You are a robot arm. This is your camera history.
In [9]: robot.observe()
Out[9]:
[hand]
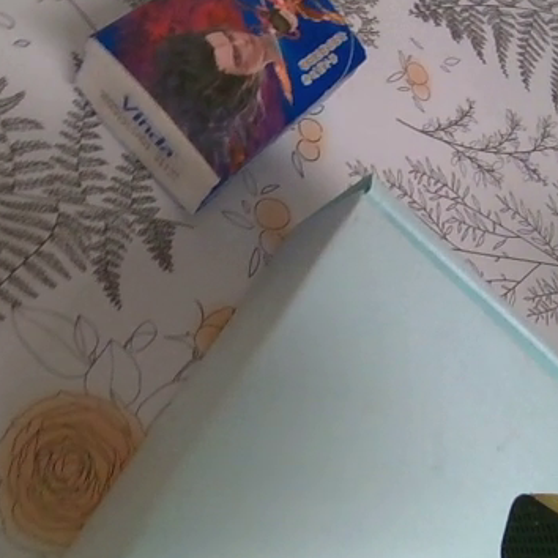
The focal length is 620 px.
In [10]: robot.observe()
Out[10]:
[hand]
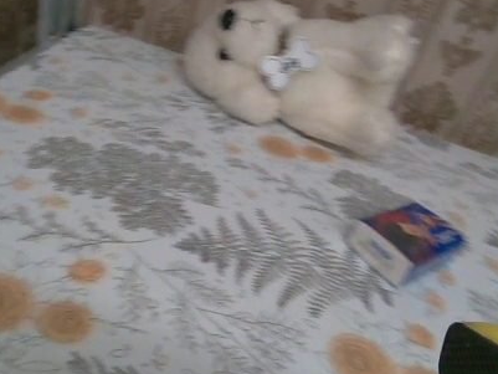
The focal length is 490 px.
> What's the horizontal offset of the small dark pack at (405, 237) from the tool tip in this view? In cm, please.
15.2 cm to the right to line up with the small dark pack at (405, 237).
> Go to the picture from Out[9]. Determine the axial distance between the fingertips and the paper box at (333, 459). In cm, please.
Close to 3.8 cm.
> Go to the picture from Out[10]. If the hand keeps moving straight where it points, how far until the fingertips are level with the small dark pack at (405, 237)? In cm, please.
Something like 22.9 cm.
